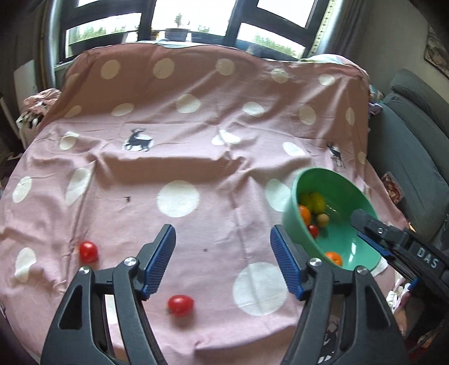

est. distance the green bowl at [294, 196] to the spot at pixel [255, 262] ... 100 millimeters
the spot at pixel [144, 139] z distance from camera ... 345 millimeters
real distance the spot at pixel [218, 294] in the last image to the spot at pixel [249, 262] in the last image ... 57 millimeters
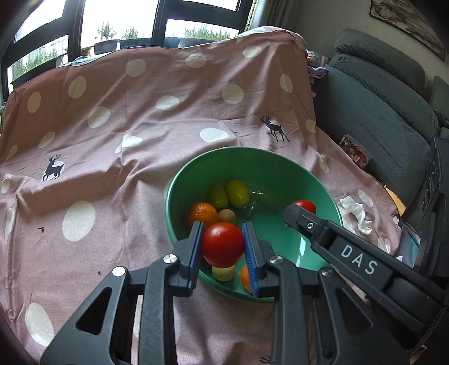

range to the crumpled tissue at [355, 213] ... 303 millimeters
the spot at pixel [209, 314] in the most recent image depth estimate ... 146 millimeters
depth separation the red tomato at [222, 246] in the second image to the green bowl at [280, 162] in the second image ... 146 millimeters
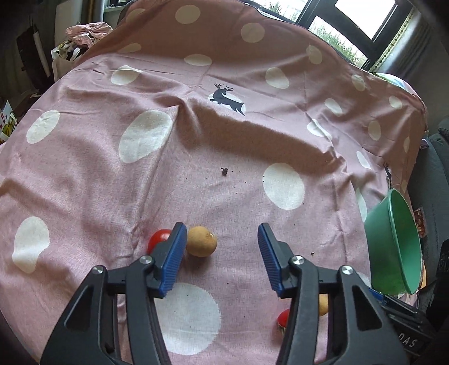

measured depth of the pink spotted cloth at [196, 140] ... 198 millimeters
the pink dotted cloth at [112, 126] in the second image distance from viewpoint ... 339 millimeters
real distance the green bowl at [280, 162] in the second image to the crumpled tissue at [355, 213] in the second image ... 238 millimeters
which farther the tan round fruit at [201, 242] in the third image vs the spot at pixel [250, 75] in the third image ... The spot at pixel [250, 75] in the third image
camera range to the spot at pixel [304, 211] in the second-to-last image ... 127 millimeters
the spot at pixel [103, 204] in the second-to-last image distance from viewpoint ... 216 millimeters
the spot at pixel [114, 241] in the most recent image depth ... 101 millimeters
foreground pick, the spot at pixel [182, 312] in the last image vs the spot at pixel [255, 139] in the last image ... The spot at pixel [182, 312] in the last image
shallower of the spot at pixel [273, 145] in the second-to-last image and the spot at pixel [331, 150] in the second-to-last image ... The spot at pixel [273, 145] in the second-to-last image
